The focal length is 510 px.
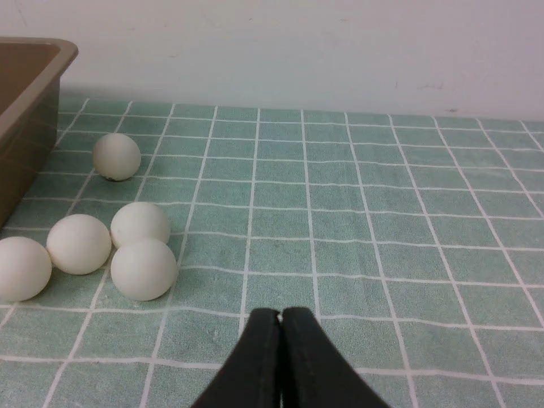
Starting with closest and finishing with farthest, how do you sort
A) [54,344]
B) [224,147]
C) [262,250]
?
1. [54,344]
2. [262,250]
3. [224,147]

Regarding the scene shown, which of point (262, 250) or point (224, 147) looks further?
point (224, 147)

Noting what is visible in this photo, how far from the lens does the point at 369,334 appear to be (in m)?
0.315

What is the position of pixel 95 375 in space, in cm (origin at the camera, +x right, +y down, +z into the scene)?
(-9.8, 9.5, 28.2)

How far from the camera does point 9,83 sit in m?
0.469

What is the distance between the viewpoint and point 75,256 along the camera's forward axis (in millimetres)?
330

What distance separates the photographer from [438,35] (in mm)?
535

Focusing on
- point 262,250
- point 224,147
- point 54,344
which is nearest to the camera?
point 54,344

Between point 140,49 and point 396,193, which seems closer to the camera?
point 396,193

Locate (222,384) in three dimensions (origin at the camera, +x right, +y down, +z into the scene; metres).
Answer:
(-0.008, 0.029, 0.083)

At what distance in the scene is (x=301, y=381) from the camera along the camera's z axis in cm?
8.3

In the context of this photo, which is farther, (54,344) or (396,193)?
(396,193)

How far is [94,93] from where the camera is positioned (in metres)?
0.588

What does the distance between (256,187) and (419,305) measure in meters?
0.175

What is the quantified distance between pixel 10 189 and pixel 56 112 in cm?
10.5

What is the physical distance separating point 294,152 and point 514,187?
200 mm

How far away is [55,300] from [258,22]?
345mm

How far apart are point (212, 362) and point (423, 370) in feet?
0.395

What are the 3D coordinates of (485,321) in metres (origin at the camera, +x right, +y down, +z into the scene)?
(0.135, 0.074, 0.327)

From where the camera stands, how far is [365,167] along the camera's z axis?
18.91 inches

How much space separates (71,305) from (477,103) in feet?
1.551

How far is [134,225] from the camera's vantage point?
1.129 feet

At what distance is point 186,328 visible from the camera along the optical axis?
0.313m
